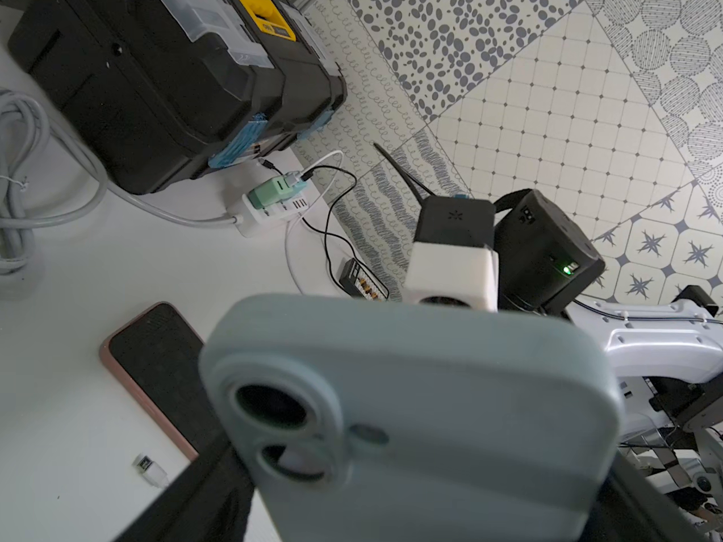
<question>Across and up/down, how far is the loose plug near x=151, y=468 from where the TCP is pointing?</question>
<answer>Needs 19.1cm left and 19.5cm down to point at the loose plug near x=151, y=468.</answer>
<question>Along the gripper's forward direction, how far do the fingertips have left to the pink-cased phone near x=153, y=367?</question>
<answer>Roughly 16.6cm ahead of the tips.</answer>
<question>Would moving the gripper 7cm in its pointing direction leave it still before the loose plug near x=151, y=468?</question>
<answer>yep</answer>
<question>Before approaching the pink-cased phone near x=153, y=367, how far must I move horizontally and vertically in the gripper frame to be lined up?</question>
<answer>The alignment correction needed for the pink-cased phone near x=153, y=367 in the gripper's frame is 21.0cm left and 15.8cm down.</answer>
